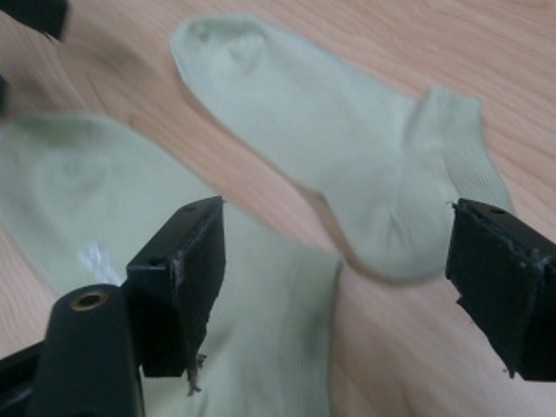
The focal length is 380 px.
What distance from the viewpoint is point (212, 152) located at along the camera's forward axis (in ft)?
0.64

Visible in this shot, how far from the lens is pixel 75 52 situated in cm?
24.0

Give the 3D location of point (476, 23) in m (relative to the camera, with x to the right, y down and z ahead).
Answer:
(0.117, -0.109, 0.215)

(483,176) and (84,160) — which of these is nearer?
(483,176)

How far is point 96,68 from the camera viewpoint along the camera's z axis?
9.12 inches

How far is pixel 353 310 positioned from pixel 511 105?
13.4cm

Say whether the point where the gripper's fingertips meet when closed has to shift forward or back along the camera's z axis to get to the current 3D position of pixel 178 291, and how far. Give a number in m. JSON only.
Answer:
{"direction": "back", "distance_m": 0.040}

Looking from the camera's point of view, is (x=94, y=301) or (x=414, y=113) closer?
(x=94, y=301)

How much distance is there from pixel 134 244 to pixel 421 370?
13.0 centimetres

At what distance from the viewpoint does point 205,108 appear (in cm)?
20.8

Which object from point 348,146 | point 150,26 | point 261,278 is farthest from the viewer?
point 150,26

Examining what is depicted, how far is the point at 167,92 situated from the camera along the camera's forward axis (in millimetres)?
216

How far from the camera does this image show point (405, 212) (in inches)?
6.53

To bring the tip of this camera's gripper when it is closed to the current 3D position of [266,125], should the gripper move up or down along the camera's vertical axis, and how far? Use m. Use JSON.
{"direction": "up", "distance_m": 0.051}

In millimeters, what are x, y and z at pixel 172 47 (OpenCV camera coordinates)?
(-64, -98, 233)

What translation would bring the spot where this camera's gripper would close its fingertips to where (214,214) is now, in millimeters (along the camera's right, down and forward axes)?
(-31, -7, -16)

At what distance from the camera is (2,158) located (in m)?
0.21

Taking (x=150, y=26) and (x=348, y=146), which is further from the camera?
(x=150, y=26)

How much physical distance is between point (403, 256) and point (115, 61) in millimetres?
201

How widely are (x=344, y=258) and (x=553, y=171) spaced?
0.11m

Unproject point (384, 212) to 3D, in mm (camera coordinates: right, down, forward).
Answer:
(48, 2, 167)

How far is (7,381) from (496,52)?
0.802 ft

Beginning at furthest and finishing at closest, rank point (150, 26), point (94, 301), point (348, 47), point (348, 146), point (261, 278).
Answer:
point (150, 26) > point (348, 47) > point (348, 146) > point (261, 278) > point (94, 301)

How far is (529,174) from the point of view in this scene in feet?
0.55

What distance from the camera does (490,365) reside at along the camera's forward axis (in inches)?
5.29

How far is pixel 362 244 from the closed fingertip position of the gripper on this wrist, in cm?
5.5
